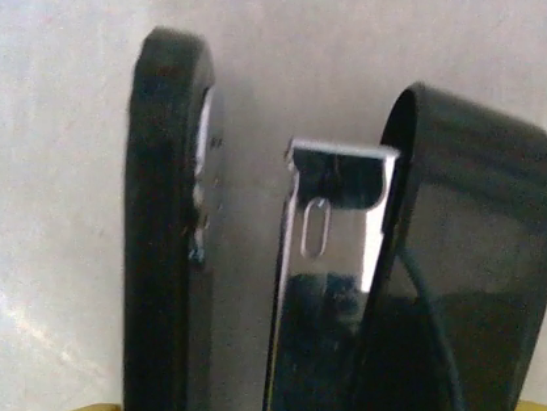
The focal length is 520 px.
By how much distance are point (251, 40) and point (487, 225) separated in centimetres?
5.4

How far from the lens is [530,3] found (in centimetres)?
9.0

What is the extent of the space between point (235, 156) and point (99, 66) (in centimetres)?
3.0

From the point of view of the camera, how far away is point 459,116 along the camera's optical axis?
0.068m

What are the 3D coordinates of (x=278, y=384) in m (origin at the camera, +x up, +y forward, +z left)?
(-0.025, 0.071, -0.001)

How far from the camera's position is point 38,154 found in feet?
0.334

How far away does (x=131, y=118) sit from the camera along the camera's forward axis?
0.065m

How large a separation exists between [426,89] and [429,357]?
37mm

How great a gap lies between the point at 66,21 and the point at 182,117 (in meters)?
0.049

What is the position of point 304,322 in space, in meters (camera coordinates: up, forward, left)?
(-0.016, 0.070, -0.004)

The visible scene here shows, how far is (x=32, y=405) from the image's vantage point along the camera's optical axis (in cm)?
10.8

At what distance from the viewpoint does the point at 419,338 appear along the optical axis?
0.221 ft

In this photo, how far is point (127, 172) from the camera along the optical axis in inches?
2.58

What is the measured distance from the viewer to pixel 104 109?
9.9 cm

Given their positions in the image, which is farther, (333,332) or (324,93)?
(324,93)

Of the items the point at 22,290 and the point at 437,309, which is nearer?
the point at 437,309

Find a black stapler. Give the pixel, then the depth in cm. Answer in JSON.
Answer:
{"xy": [436, 300], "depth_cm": 6.6}
